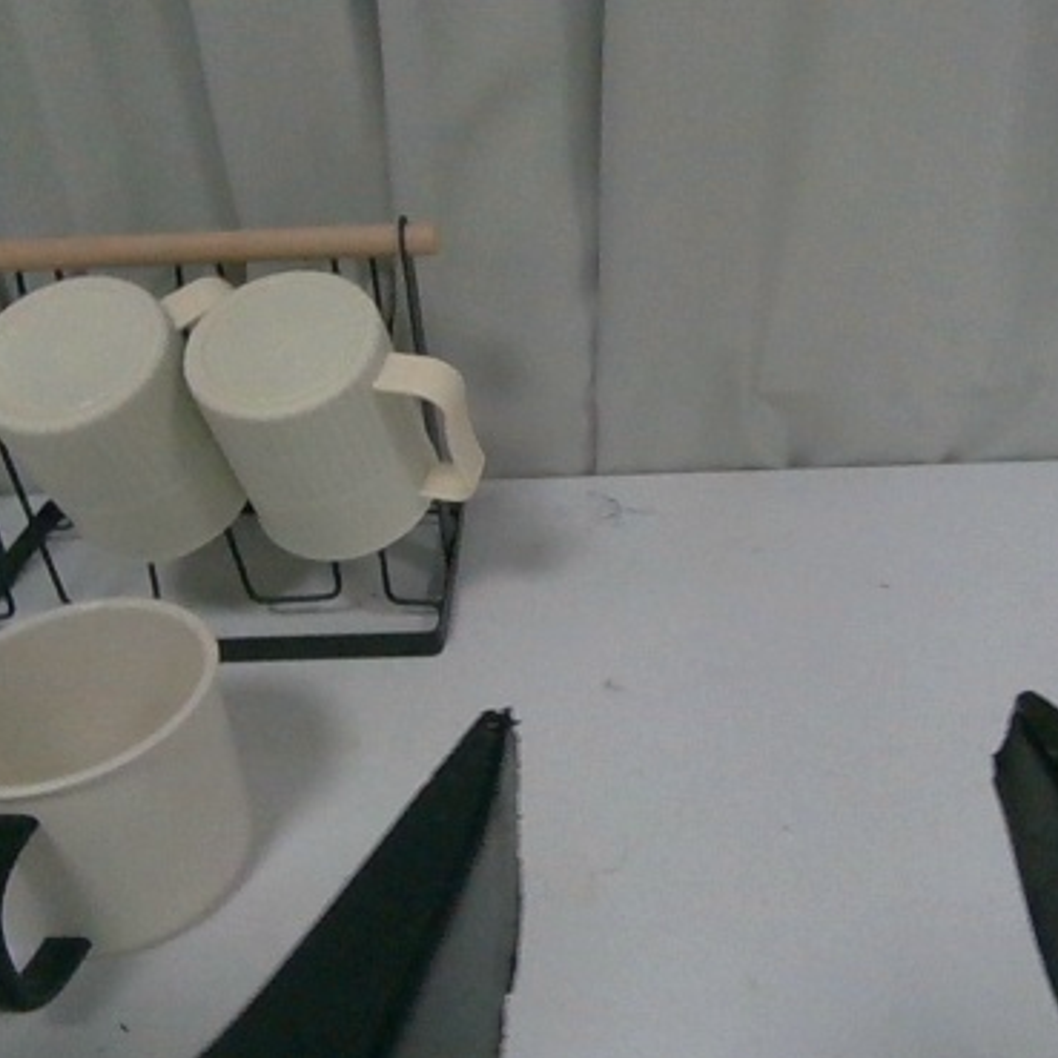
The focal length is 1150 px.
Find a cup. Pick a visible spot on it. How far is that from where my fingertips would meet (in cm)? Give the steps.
Where the fingertips would meet: pixel (704, 726), depth ≈ 10.0 cm
Cup: pixel (75, 735), depth ≈ 41.6 cm
Forward = object depth − fingertip depth = 41.6 − 10.0 = 31.6 cm
Right of the fingertips ≈ -20.5 cm
Down from the fingertips ≈ 7.5 cm
Total distance = √(forward² + right² + down²) = √(31.6² + (-20.5)² + 7.5²) = 38.4 cm
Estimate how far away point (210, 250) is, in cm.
48.1
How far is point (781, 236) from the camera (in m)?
0.542
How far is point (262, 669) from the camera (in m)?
0.506
